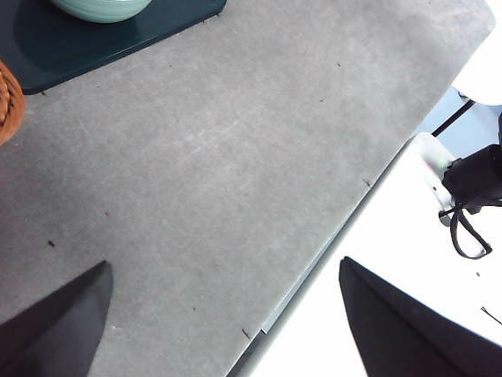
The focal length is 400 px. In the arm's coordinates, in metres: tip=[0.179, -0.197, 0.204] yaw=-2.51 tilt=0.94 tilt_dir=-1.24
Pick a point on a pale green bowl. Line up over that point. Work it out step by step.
Pale green bowl: at (83, 3)
Where the gripper would land: (127, 346)
Offset right in the picture ≈ -0.074 m
Offset up in the picture ≈ 0.241 m
Picture right, in the arm's axes = (cos(yaw), sin(yaw)) = (cos(-2.51), sin(-2.51)) = (-0.807, -0.590)
Picture up, in the arm's axes = (-sin(yaw), cos(yaw)) = (0.590, -0.807)
Move = offset right × picture right + offset up × picture up = -0.074 × (-0.807, -0.590) + 0.241 × (0.590, -0.807) = (0.202, -0.151) m
Goal = tip + move = (0.179, -0.197) + (0.202, -0.151) = (0.381, -0.348) m
Distance to move = √(0.202² + (-0.151)²) = 0.252 m
Lined up to begin with (within 0.02 m)? 0.252 ≥ 0.02, so no
